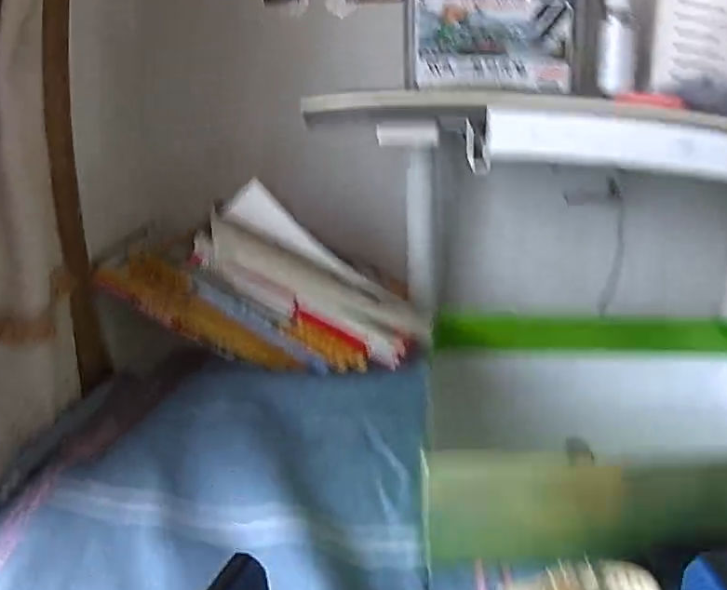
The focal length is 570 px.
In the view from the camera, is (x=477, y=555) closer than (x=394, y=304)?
Yes

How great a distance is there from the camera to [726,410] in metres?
0.39

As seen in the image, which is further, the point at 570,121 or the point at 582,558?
the point at 570,121

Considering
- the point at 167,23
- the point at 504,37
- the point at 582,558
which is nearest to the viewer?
the point at 582,558

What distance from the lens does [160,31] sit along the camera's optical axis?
57.9 cm

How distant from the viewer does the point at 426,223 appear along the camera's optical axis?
1.798 feet

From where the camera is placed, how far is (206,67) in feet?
1.94

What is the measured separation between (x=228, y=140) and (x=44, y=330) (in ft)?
1.01

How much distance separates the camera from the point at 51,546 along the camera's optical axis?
0.31 meters

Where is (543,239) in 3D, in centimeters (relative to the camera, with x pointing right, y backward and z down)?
(19.4, -60.7, -6.4)

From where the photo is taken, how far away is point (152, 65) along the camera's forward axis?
59.0cm

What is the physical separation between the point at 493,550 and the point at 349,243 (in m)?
0.42

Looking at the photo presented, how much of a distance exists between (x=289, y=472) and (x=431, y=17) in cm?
35.6

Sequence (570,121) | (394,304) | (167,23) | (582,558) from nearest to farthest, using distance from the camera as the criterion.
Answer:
(582,558)
(570,121)
(394,304)
(167,23)

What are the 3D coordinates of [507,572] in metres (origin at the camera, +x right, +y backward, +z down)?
(0.073, -0.268, 0.145)

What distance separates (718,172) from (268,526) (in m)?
0.35

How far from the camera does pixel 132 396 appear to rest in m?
0.49

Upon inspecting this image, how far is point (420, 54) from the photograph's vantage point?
428 millimetres

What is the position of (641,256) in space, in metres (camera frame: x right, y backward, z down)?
(0.310, -0.595, -0.053)

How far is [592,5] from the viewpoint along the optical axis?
0.42m

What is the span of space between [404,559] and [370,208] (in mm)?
408

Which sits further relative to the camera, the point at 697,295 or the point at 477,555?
the point at 697,295

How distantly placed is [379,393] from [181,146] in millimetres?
369
